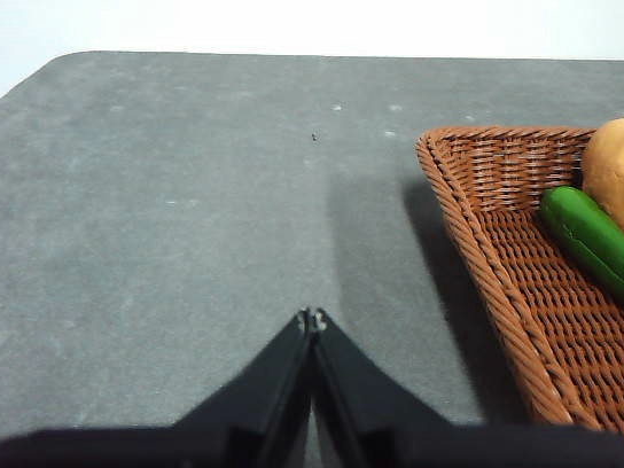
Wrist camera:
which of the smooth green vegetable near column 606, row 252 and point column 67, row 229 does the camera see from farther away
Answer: Point column 67, row 229
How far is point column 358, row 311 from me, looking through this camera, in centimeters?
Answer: Approximately 31cm
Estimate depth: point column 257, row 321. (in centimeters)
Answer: Approximately 30cm
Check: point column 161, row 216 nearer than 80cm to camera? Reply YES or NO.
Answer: YES
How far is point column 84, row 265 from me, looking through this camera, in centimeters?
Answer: Approximately 34cm
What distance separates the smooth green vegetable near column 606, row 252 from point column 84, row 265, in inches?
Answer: Approximately 12in
